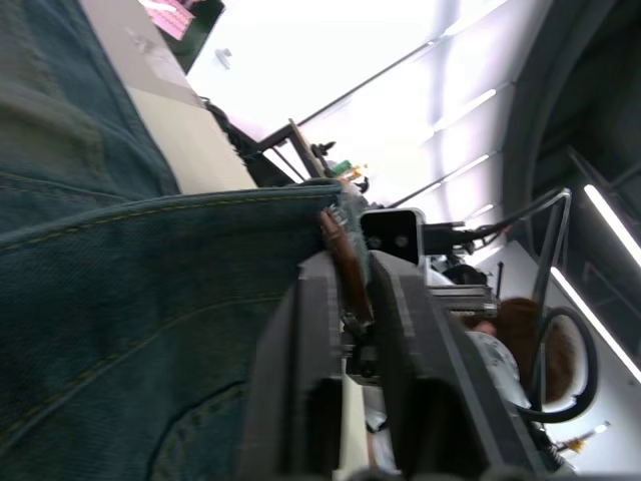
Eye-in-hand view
Input: what depth is pixel (56, 189) at
Output: 17.5 cm
Input: Which one is more distant from the lens: pixel (446, 242) or pixel (137, 38)?
Output: Pixel (137, 38)
Input: What's the distance to pixel (243, 219) from the camera position?
Output: 11.2 cm
Input: closer to camera: pixel (75, 290) or pixel (97, 108)?
Output: Pixel (75, 290)
Input: What's the camera's distance to pixel (199, 232)?
Output: 11.1 cm
Input: How much is the distance from pixel (243, 219) to pixel (137, 38)?
Output: 41.7 cm
Input: Estimate, in the real 3D scene, the distance from pixel (97, 108) to pixel (199, 232).
Output: 19.3 cm
